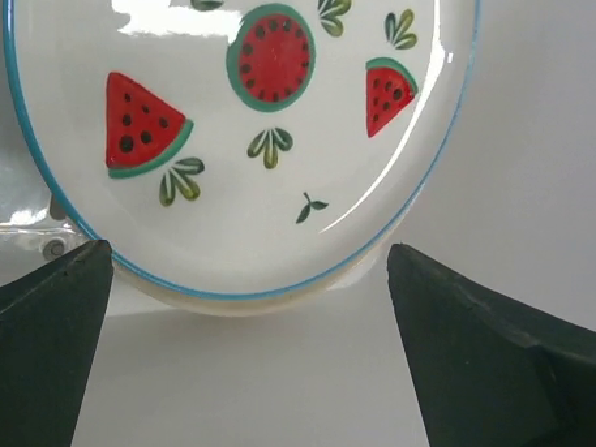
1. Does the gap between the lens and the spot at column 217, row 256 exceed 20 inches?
No
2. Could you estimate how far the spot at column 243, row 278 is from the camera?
0.225 metres
